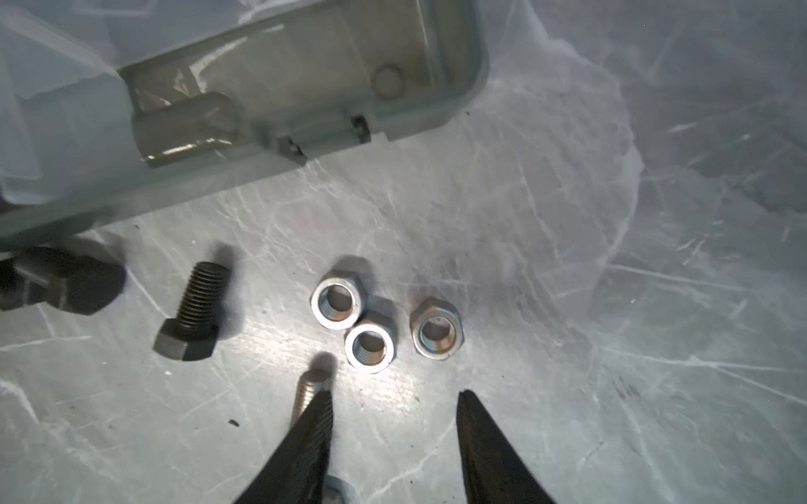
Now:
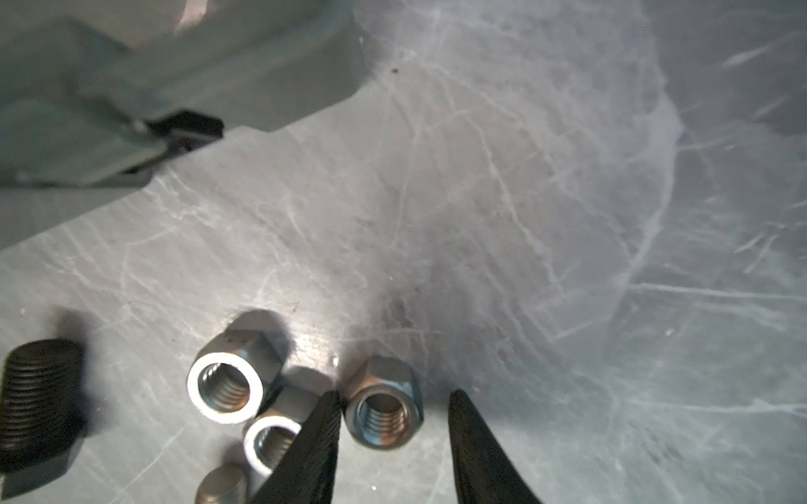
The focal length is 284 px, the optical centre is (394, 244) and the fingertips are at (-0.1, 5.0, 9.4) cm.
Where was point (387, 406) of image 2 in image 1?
[439, 331]
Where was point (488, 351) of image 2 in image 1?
[510, 302]
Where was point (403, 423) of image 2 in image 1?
[450, 342]
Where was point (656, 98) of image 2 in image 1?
[627, 146]
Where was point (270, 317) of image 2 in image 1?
[364, 263]
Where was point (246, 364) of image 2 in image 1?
[353, 289]
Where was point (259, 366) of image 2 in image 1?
[359, 293]
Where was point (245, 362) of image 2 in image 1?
[352, 287]
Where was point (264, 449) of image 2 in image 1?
[356, 349]
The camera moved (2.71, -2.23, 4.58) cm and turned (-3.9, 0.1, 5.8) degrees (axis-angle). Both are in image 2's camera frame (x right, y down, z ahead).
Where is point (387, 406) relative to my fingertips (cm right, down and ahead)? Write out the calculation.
Same point in image 1: (439, 331)
Lens distortion: small
Corrected for the turn = (439, 331) rotated by (3.9, -0.1, -5.8) degrees = (445, 305)
Shift in y = 305 - 406 = -101 px
Pixels from centre = 305 - 244 = 61 px
Depth = (focal length · move down - pixels from centre · move ahead) / shift = (284 · (-2.23) - 61 · 4.58) / (-101) = (-633.32 - 279.38) / (-101) = -912.7 / (-101) = 9.0 cm
Right of the camera ≈ -0.2 cm
Down from the camera ≈ 4.8 cm
Offset = (right, down, depth) - fingertips = (-0.2, 4.8, 9.0) - (-0.1, 5.0, 9.4) = (-0.1, -0.2, -0.4) cm
Would the fingertips close on that exact spot? yes
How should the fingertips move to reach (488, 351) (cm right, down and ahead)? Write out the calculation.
Same point in image 1: (510, 302)
Lens distortion: small
Corrected for the turn = (510, 302) rotated by (3.9, -0.1, -5.8) degrees = (512, 270)
Shift in y = 270 - 351 = -81 px
Pixels from centre = 270 - 244 = 26 px
Depth = (focal length · move down - pixels from centre · move ahead) / shift = (284 · (-2.23) - 26 · 4.58) / (-81) = (-633.32 - 119.08) / (-81) = -752.4 / (-81) = 9.3 cm
Right of the camera ≈ 3.1 cm
Down from the camera ≈ 3.3 cm
Offset = (right, down, depth) - fingertips = (3.1, 3.3, 9.3) - (-0.1, 5.0, 9.4) = (3.2, -1.7, -0.1) cm
Would the fingertips close on that exact spot? maybe
